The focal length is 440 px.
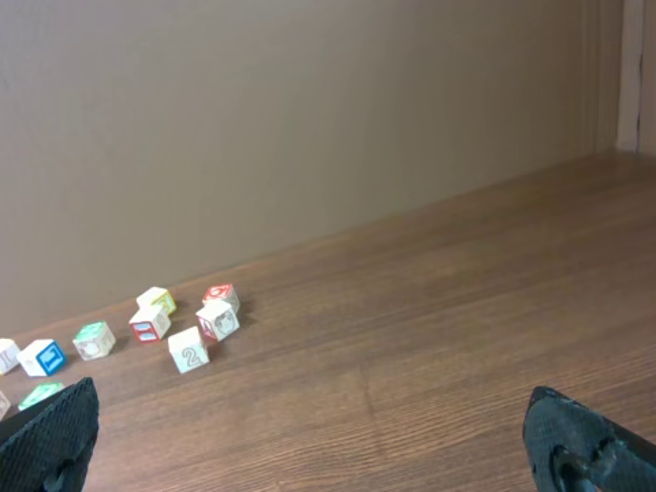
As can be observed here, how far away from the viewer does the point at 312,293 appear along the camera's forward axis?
50.8 centimetres

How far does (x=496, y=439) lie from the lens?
289mm

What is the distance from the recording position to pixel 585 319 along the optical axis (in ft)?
1.200

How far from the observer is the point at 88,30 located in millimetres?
481

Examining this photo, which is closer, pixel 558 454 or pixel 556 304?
pixel 558 454

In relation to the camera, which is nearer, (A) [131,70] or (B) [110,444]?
(B) [110,444]

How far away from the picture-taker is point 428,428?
309 millimetres

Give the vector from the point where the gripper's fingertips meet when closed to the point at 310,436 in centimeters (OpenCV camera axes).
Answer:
(-0.9, 10.6, 23.2)

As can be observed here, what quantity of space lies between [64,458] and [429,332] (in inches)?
13.72

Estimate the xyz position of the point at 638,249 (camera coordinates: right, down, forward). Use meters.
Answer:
(0.298, 0.003, 0.433)

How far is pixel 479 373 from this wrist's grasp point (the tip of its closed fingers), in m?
0.281

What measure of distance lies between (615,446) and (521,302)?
0.359m

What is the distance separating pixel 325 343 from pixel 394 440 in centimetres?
12.9

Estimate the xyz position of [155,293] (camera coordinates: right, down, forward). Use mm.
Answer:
(-215, 59, 543)

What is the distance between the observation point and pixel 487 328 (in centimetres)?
38.5

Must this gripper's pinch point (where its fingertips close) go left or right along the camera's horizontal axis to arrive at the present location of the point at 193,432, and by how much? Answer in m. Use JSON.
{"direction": "left", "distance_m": 0.107}

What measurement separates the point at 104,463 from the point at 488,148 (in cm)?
58.9

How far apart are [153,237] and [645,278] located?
0.554 meters

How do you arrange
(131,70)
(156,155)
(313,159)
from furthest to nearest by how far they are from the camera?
1. (313,159)
2. (156,155)
3. (131,70)

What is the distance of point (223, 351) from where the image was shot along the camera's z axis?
1.472ft

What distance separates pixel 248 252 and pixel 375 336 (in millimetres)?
280

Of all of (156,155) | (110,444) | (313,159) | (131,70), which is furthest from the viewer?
(313,159)

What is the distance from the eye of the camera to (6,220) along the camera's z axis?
0.549 meters

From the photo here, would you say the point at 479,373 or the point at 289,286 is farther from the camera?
the point at 289,286

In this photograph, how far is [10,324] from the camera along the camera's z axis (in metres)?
0.607

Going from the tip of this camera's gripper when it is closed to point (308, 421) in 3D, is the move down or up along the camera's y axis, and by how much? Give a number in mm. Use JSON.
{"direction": "down", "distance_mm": 101}

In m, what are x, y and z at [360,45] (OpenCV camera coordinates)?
(0.039, -0.247, 0.546)
